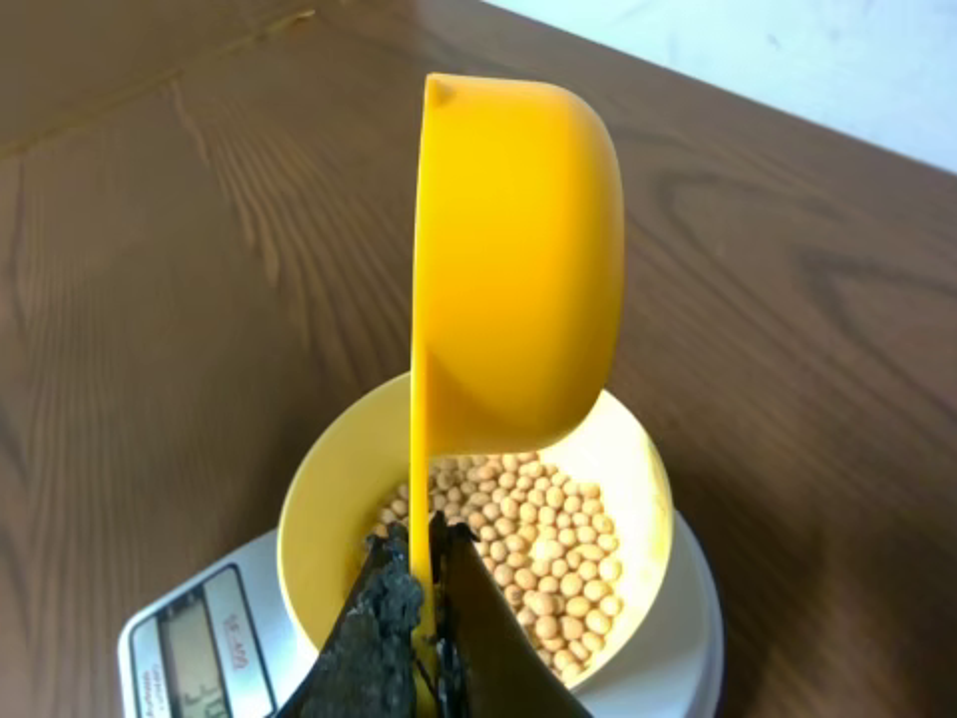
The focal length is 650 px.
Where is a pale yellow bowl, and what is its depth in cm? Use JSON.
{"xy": [353, 469], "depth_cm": 23.6}
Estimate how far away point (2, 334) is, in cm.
49.8
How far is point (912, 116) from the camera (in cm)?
35.5
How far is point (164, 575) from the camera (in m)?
0.31
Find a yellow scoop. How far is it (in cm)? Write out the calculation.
Location: (521, 212)
Endpoints: (413, 329), (615, 337)
Size in the image = √((615 − 413)² + (337 − 329)²) = 202 px
Actual size ≈ 3.1 cm
Depth = focal length × actual size / size in the image = 650 × 3.1 / 202 = 10.0 cm
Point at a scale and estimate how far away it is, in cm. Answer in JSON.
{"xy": [216, 657], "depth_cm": 25.2}
